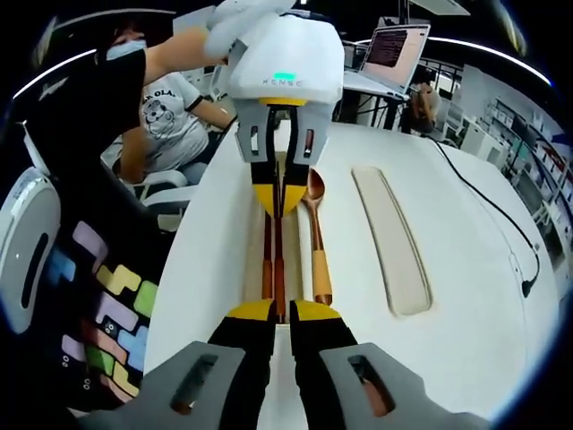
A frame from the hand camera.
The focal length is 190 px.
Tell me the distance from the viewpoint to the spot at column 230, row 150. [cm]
33.8

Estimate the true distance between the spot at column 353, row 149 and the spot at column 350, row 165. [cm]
6.6

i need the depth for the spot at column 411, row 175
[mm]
295

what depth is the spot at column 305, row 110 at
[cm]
14.0

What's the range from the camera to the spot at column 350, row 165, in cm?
30.4

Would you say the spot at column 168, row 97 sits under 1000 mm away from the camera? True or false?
true

